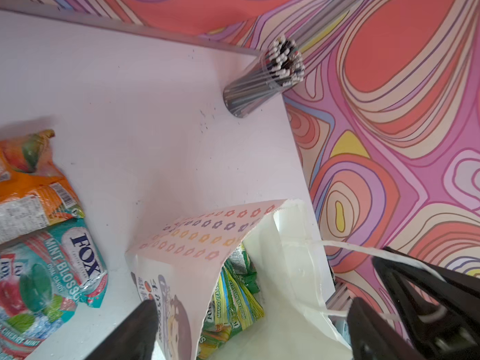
Q: Moving the orange packet near (38, 196) the greatest distance sideways to touch a side border, which border, right or left, would it touch?
A: Right.
Q: In an unaltered print of this photo, which half, right or left, should you tell a friend to check for the orange packet near (38, 196)?
A: Left.
